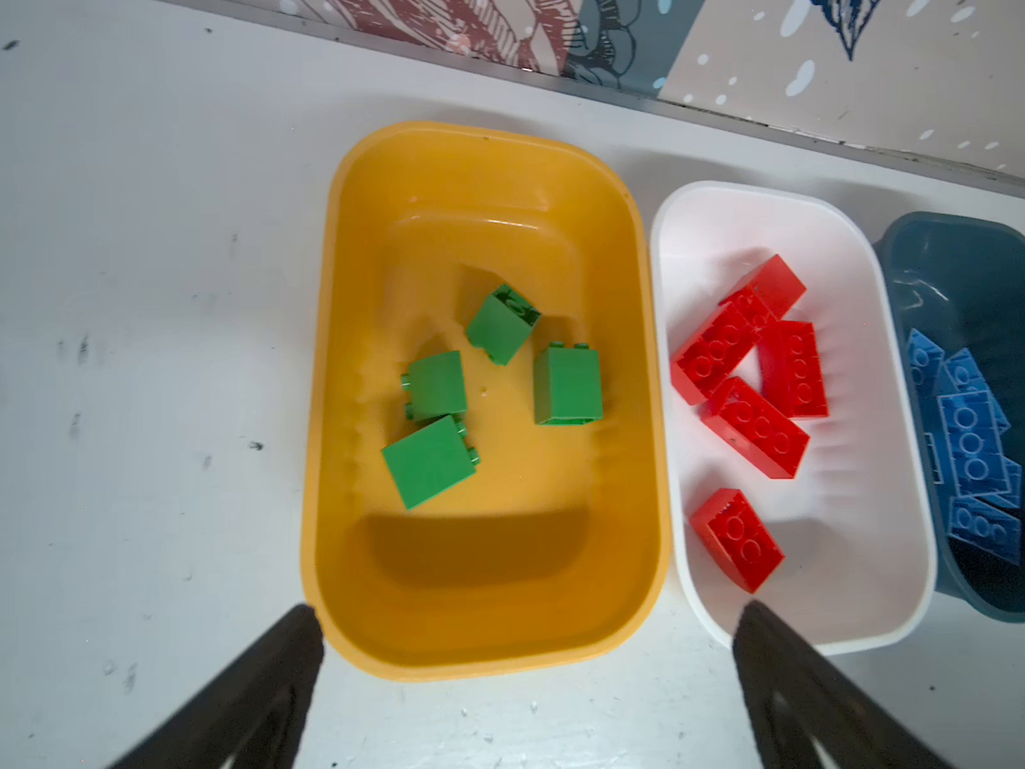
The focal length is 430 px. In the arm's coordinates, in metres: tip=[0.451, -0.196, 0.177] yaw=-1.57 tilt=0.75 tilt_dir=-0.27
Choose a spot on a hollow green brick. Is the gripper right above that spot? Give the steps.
Hollow green brick: pixel (500, 329)
Spot straight below the gripper: (453, 546)
Error right in the picture ~ 0.020 m
Error up in the picture ~ 0.113 m
Picture right, in the arm's axes = (cos(yaw), sin(yaw)) = (cos(-1.57), sin(-1.57)) = (0.001, -1.000)
Picture up, in the arm's axes = (-sin(yaw), cos(yaw)) = (1.000, 0.001)
Move = error right * picture right + error up * picture up = 0.020 * (0.001, -1.000) + 0.113 * (1.000, 0.001) = (0.113, -0.020) m
New position = tip + move = (0.451, -0.196) + (0.113, -0.020) = (0.564, -0.216) m
Distance to move = sqrt(0.113**2 + (-0.020)**2) = 0.115 m
Lined up (within 0.02 m)? 0.115 >= 0.02, so no
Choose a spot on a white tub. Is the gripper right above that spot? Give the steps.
White tub: pixel (850, 588)
Spot straight below the gripper: (453, 546)
Error right in the picture ~ 0.237 m
Error up in the picture ~ -0.027 m
Picture right, in the arm's axes = (cos(yaw), sin(yaw)) = (cos(-1.57), sin(-1.57)) = (0.001, -1.000)
Picture up, in the arm's axes = (-sin(yaw), cos(yaw)) = (1.000, 0.001)
Move = error right * picture right + error up * picture up = 0.237 * (0.001, -1.000) + (-0.027) * (1.000, 0.001) = (-0.027, -0.237) m
New position = tip + move = (0.451, -0.196) + (-0.027, -0.237) = (0.424, -0.433) m
Distance to move = sqrt((-0.027)**2 + (-0.237)**2) = 0.239 m
Lined up (within 0.02 m)? 0.239 >= 0.02, so no
